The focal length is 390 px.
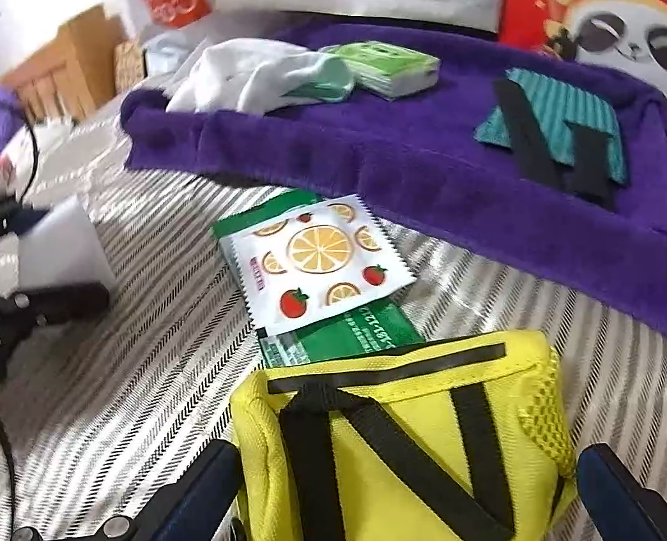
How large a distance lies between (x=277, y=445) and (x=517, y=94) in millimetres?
235

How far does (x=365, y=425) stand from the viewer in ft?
0.332

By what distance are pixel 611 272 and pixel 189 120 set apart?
0.234 meters

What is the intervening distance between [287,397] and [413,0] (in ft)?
1.130

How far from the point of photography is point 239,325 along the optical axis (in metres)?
0.151

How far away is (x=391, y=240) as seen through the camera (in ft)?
0.524

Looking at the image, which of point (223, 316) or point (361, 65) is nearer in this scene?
point (223, 316)

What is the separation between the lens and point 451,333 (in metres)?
0.135

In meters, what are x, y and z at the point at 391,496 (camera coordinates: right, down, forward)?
(0.013, 0.058, 0.089)

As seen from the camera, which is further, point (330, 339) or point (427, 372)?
point (330, 339)

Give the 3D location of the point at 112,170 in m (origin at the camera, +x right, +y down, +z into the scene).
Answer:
(-0.180, -0.085, 0.273)

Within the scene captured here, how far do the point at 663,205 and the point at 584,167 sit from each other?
5.2 centimetres

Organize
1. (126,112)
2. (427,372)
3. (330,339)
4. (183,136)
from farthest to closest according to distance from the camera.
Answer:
(126,112)
(183,136)
(330,339)
(427,372)

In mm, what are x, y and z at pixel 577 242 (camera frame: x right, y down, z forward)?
(92, -14, 130)

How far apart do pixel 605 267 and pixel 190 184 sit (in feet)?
0.740

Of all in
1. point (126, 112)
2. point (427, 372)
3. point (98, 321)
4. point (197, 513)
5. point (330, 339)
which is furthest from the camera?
point (126, 112)

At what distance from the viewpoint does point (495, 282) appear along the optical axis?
0.148 m

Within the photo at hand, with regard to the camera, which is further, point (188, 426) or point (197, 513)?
point (188, 426)

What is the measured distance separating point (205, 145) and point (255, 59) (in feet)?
0.293

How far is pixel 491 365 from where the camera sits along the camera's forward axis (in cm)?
10.3

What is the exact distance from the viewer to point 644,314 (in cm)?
12.2

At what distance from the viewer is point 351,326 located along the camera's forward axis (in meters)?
0.139

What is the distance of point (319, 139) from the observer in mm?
174
